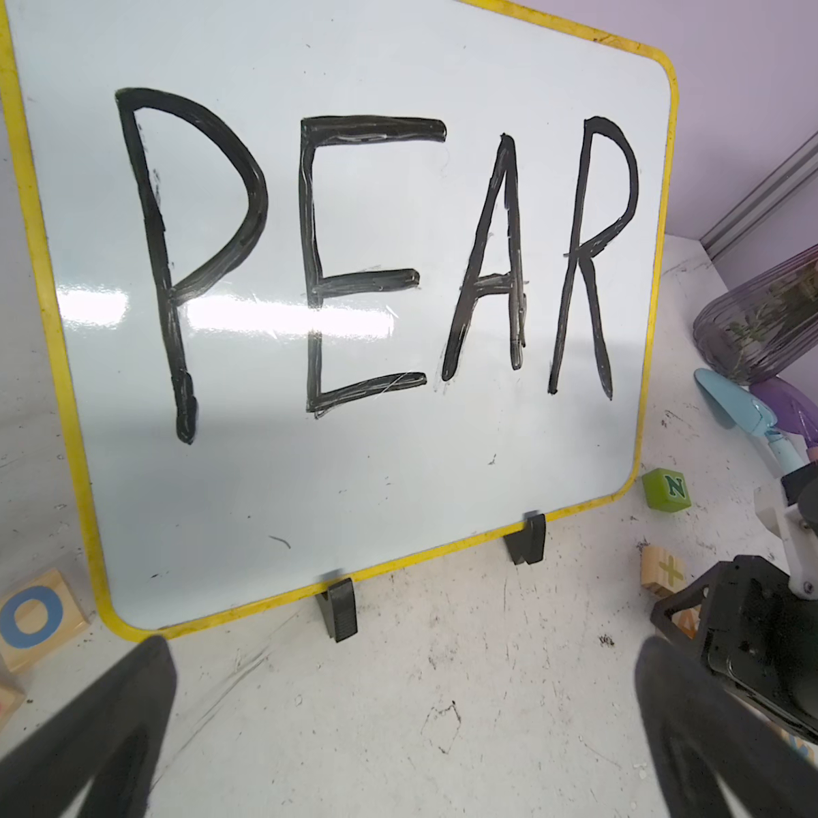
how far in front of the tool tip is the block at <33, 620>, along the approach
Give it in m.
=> about 0.08 meters
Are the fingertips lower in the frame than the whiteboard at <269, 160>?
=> yes
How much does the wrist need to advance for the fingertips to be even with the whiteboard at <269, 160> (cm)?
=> about 16 centimeters
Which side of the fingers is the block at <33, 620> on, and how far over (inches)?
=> left: 7 inches
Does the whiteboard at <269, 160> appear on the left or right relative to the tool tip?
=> left
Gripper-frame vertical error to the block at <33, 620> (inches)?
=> down: 3 inches
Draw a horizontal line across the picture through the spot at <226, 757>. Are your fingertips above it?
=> yes
